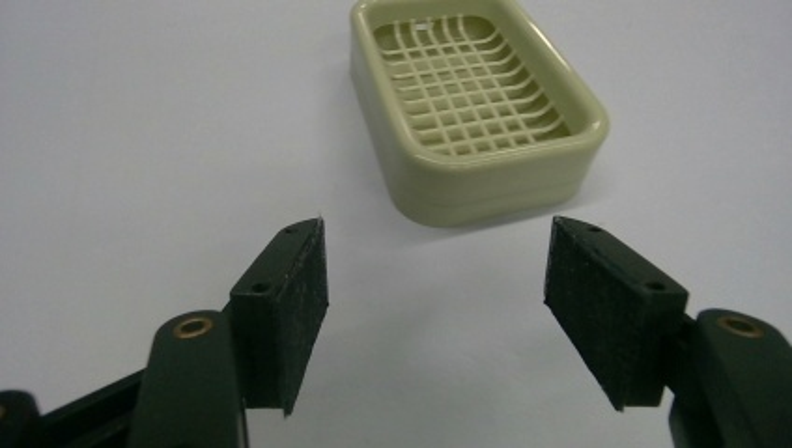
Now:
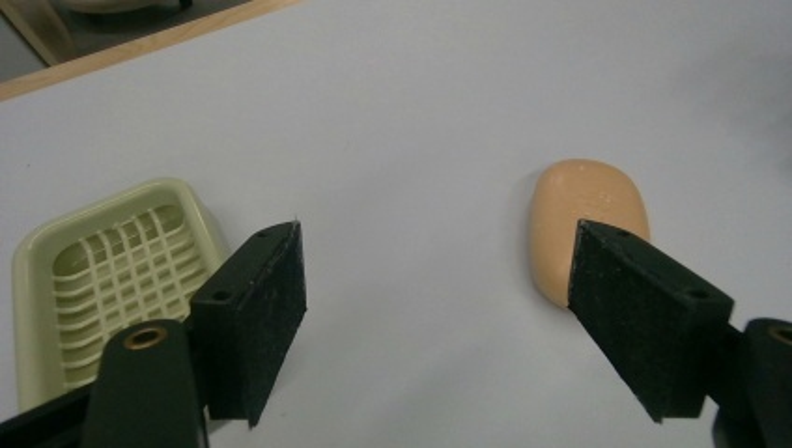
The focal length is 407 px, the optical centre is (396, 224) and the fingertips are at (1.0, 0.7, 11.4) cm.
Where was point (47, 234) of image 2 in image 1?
[375, 3]
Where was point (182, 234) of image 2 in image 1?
[490, 44]
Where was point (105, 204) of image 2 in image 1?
out of view
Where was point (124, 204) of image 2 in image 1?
[441, 1]
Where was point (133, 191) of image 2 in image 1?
out of view
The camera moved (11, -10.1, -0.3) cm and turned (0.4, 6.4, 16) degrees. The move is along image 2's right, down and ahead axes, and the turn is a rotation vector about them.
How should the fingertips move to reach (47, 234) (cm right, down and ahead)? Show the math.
Match in image 1: (375, 3)
Lens distortion: small
Without the rotation = (375, 3) rotated by (-0.4, -6.4, -16) degrees = (269, 23)
Shift in x = 269 - 47 = 222 px
Pixels from centre = 269 - 396 = -127 px
Depth = (focal length · move right - pixels from centre · move ahead) / shift = (407 · 11 - (-127) · (-0.3)) / 222 = (4477 - 38.1) / 222 = 4438.9 / 222 = 20.0 cm
Right of the camera ≈ -17.3 cm
Down from the camera ≈ 0.5 cm
Offset = (right, down, depth) - fingertips = (-17.3, 0.5, 20.0) - (1.0, 0.7, 11.4) = (-18.3, -0.2, 8.6) cm
Would closing now pinch that exact spot? no
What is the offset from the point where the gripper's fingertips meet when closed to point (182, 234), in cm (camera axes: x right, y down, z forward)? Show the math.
Match in image 1: (490, 44)
Lens distortion: small
Without the rotation = (490, 44) rotated by (-0.4, -6.4, -16) degrees = (392, 37)
Shift in x = 392 - 182 = 210 px
Pixels from centre = 392 - 396 = -4 px
Depth = (focal length · move right - pixels from centre · move ahead) / shift = (407 · 11 - (-4) · (-0.3)) / 210 = (4477 - 1.2) / 210 = 4475.8 / 210 = 21.3 cm
Right of the camera = (x - centre x) · depth / focal length = (182 - 396) · 21.3 / 407 = -11.2 cm
Down from the camera = (y - centre y) · depth / focal length = (234 - 224) · 21.3 / 407 = 0.5 cm
Offset = (right, down, depth) - fingertips = (-11.2, 0.5, 21.3) - (1.0, 0.7, 11.4) = (-12.2, -0.2, 9.9) cm
Would closing now pinch that exact spot? no
